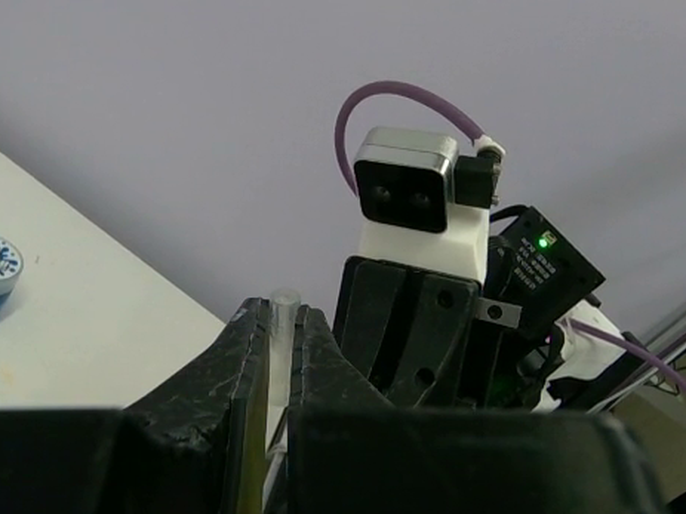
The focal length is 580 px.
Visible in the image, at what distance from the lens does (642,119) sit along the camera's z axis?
2.094ft

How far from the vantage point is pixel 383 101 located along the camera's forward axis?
68.3cm

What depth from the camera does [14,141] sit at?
76.1cm

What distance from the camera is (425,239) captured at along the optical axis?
0.872 ft

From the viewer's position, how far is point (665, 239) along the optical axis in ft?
2.246

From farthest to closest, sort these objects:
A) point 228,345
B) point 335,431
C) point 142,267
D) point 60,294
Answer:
point 142,267
point 60,294
point 228,345
point 335,431

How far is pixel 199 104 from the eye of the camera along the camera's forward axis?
0.711m

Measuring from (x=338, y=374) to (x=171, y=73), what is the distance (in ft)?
2.249

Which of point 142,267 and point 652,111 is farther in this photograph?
point 142,267

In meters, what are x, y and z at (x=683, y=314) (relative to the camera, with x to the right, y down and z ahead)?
(0.400, 0.068, 0.706)

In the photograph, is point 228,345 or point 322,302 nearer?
point 228,345

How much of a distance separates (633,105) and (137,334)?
0.596 m

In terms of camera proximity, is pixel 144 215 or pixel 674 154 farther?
pixel 144 215

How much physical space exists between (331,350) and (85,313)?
58.0 centimetres

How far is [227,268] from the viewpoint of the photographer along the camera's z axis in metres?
0.787

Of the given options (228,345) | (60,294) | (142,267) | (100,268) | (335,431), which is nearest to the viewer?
(335,431)

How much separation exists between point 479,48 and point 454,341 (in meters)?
0.487

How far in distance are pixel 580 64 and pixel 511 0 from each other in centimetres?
9.9

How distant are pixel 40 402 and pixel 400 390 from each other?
402 mm

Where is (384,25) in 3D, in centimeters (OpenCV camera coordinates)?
(4.5, -25.7, 64.7)

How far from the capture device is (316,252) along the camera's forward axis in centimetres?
76.4

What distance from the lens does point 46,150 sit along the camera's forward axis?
759mm

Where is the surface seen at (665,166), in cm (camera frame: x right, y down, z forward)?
(35.2, -9.9, 65.3)
